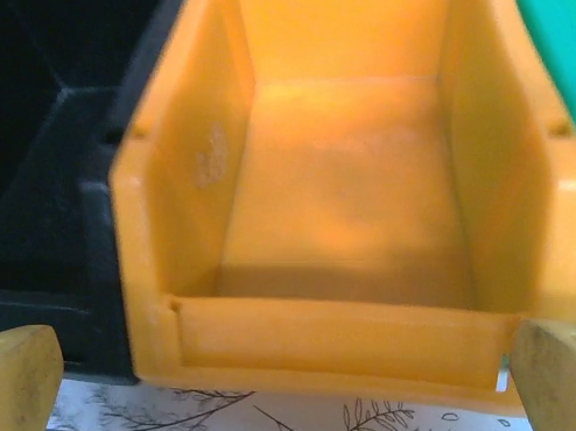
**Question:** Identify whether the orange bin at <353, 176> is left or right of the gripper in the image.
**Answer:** For alignment with the orange bin at <353, 176>, the direction of travel is right.

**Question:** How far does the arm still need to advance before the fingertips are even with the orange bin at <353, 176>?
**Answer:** The axial distance from the jaws to the orange bin at <353, 176> is 4.7 in.

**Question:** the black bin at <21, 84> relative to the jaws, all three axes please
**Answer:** Reaching the black bin at <21, 84> means the fingers travel 5.5 in left, 0.4 in up and 6.8 in forward.

